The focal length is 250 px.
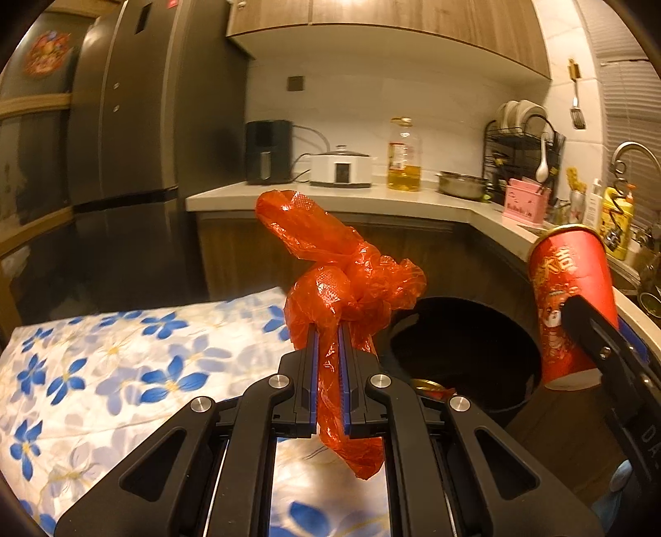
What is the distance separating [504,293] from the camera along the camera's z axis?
0.551m

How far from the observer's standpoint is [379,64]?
0.992 m

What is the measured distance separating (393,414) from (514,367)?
35.9cm

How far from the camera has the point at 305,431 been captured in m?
0.065

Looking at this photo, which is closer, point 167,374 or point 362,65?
point 167,374

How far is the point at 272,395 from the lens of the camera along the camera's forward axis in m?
0.069

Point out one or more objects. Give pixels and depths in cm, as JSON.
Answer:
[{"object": "crumpled orange-red plastic bag", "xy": [343, 285], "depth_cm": 12.4}, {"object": "round black plastic bin", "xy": [467, 351], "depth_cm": 37.8}]

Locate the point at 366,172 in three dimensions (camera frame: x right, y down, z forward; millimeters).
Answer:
(157, -407, 1005)

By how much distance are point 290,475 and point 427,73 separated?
62.22 inches

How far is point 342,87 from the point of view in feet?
3.502

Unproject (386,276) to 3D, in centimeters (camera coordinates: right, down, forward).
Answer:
(3.0, 0.3, 13.1)

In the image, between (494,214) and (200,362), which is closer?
(200,362)

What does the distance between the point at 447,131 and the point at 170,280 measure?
1.466 metres

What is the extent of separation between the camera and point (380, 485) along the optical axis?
7.18 inches

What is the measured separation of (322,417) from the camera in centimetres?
12.1

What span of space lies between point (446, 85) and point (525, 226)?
0.952 metres

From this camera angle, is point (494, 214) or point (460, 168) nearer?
point (494, 214)

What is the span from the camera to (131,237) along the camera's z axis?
0.736 meters
